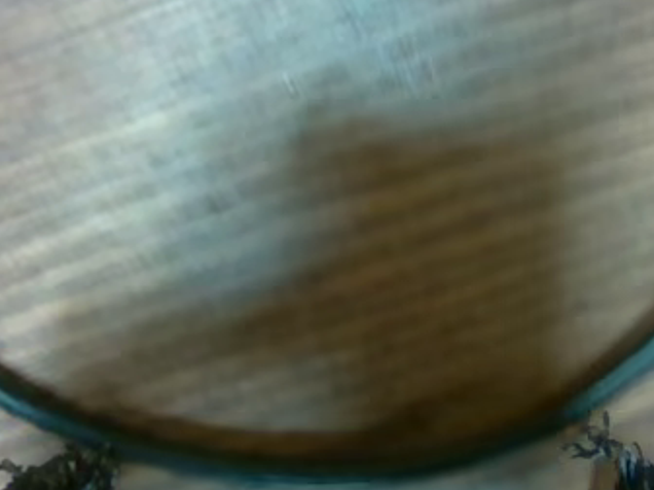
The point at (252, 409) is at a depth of 0.103 meters.
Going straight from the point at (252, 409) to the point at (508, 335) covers 0.043 meters.
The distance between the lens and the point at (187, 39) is 0.098 meters.
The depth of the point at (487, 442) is 0.099 meters.
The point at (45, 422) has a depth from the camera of 0.104 meters.
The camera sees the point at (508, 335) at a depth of 0.098 meters.
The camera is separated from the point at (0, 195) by 0.102 meters.
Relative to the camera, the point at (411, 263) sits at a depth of 0.098 meters.
